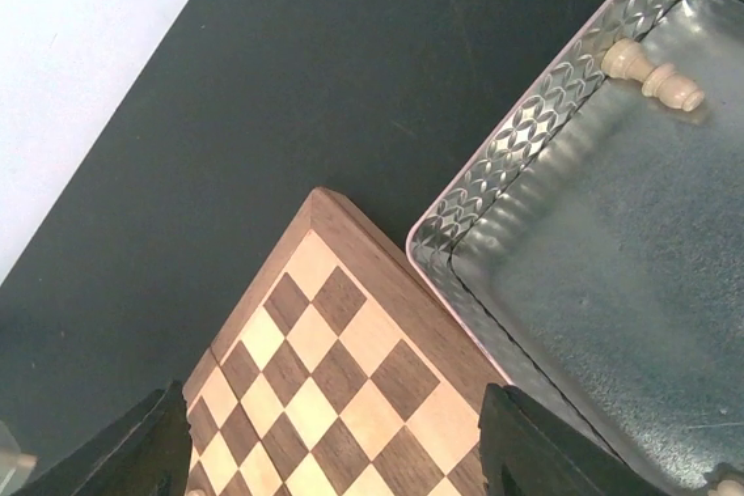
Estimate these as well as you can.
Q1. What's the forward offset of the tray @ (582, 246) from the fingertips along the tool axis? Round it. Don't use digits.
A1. Fourteen centimetres.

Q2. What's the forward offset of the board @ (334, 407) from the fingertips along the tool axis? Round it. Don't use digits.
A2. Fifteen centimetres.

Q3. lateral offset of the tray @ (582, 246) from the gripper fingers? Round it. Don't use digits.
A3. Twelve centimetres to the right.

